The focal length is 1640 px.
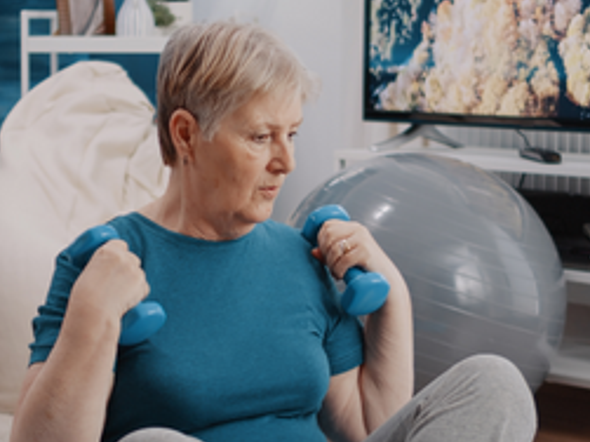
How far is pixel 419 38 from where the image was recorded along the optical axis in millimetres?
4173

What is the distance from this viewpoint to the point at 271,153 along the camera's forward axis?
74.0 inches

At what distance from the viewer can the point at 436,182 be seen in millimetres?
3469

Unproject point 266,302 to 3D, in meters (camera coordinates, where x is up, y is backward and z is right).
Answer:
(-0.10, -1.94, -0.03)

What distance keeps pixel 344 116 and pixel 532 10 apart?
1.01m

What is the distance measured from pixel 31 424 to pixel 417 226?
1.69 m

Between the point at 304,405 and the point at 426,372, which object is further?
the point at 426,372

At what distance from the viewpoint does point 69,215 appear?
4.23 metres

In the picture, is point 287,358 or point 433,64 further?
point 433,64

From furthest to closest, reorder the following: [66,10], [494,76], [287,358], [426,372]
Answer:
1. [66,10]
2. [494,76]
3. [426,372]
4. [287,358]

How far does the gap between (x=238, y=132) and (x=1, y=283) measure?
2162 mm

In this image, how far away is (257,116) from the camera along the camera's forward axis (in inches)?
72.9

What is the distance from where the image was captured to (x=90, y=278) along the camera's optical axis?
180 cm

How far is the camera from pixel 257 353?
1910 mm

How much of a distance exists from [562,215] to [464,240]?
26.6 inches

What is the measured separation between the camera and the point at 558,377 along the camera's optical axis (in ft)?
12.2

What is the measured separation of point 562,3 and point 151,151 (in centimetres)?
125

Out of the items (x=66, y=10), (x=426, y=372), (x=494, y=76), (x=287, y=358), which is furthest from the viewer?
(x=66, y=10)

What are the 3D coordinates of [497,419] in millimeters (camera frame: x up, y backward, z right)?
(-225, -1859, 229)

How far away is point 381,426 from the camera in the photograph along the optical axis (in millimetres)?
1993

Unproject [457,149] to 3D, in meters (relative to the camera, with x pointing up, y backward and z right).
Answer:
(0.18, -4.24, 0.42)

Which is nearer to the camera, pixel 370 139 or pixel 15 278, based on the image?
pixel 15 278

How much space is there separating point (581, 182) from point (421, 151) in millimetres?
559
